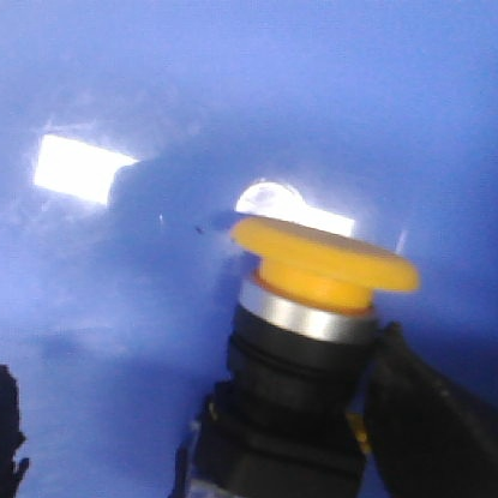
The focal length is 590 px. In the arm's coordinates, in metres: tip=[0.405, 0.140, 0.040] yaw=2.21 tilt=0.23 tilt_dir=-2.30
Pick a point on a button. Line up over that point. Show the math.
Button: pixel (294, 396)
Where the gripper would land: (191, 417)
Gap right in the image ~ 0.019 m
Gap up in the image ~ 0.009 m
Image right, in the arm's axes = (cos(yaw), sin(yaw)) = (cos(2.21), sin(2.21)) = (-0.597, 0.803)
Image up, in the arm's axes = (-sin(yaw), cos(yaw)) = (-0.803, -0.597)
Move = gap right * image right + gap up * image up = 0.019 * (-0.597, 0.803) + 0.009 * (-0.803, -0.597) = (-0.019, 0.010) m
New position = tip + move = (0.405, 0.140) + (-0.019, 0.010) = (0.386, 0.150) m
Distance to move = sqrt((-0.019)**2 + 0.010**2) = 0.021 m
Lined up already (within 0.02 m)? 0.021 >= 0.02, so no
